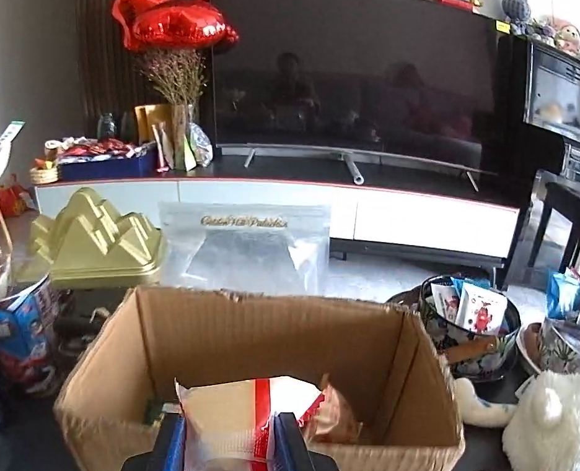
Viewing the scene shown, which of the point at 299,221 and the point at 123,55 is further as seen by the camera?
the point at 123,55

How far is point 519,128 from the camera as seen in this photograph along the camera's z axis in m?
1.36

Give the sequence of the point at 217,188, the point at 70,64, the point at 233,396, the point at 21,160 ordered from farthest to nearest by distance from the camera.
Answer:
1. the point at 70,64
2. the point at 21,160
3. the point at 217,188
4. the point at 233,396

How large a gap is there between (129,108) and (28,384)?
153.9 cm

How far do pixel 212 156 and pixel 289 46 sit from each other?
0.56 metres

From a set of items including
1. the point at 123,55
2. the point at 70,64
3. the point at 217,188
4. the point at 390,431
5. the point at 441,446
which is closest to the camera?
the point at 441,446

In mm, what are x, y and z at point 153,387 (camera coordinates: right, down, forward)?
(-132, 147, 334)

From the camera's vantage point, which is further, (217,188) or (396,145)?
(396,145)

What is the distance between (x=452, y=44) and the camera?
4.472ft

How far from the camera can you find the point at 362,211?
4.504ft

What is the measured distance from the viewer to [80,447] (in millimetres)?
174

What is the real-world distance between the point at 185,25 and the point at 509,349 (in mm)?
1297

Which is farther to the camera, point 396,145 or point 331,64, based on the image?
point 396,145

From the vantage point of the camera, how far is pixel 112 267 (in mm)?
426

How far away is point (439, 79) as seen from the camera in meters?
1.44

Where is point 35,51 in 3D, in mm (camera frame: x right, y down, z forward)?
(-1995, -1721, 2442)

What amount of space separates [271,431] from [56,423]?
0.35m

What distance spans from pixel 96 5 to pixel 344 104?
1.21 m

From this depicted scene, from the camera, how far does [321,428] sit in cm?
28.2

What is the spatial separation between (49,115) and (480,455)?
358.7cm

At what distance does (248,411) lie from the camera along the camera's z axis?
4.16 inches

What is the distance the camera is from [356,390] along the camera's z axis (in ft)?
1.08

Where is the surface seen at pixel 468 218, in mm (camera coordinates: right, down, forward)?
(683, -96, 1355)
